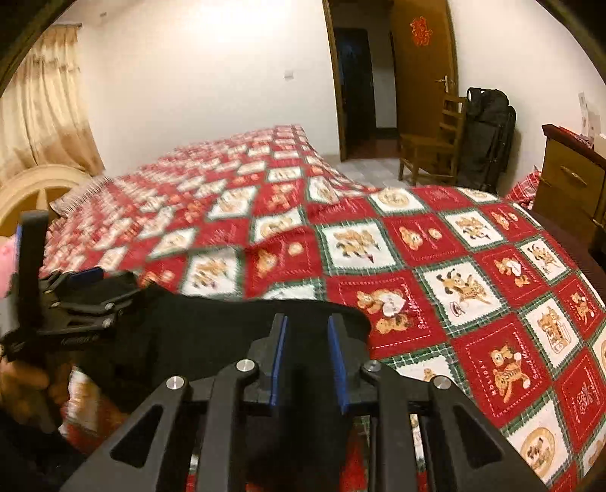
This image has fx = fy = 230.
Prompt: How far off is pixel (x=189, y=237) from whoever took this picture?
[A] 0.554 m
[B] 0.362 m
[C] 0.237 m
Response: B

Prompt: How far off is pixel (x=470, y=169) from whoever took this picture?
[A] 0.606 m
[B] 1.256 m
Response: B

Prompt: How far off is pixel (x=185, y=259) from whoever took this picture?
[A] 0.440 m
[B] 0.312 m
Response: B

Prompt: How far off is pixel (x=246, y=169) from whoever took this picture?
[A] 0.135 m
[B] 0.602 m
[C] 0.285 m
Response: B

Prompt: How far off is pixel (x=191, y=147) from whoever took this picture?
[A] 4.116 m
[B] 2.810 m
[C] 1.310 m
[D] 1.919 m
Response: C

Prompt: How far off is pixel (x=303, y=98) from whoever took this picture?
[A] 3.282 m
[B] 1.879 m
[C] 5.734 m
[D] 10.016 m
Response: B

